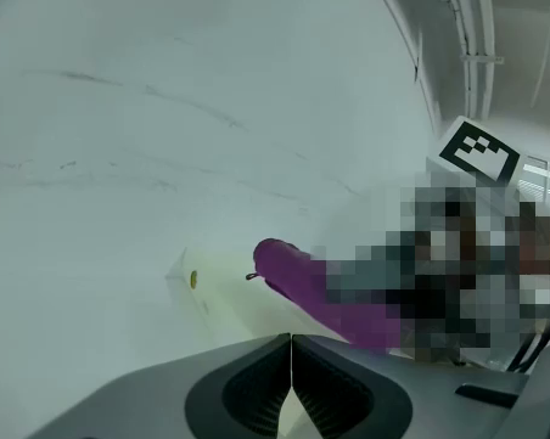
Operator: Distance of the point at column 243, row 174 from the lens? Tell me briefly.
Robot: Approximately 39.1 cm.
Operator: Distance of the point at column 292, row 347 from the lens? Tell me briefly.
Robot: Approximately 8.8 cm.
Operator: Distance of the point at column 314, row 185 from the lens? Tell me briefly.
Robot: Approximately 53.2 cm.
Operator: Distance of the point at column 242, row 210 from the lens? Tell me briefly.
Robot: Approximately 40.5 cm.
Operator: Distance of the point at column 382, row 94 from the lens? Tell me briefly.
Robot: Approximately 69.9 cm.
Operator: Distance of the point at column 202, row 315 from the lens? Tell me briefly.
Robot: Approximately 23.4 cm.
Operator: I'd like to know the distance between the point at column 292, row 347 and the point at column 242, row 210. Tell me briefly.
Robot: Just about 33.9 cm.
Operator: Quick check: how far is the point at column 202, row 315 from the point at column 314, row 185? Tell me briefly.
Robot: Best guess: 44.0 cm.
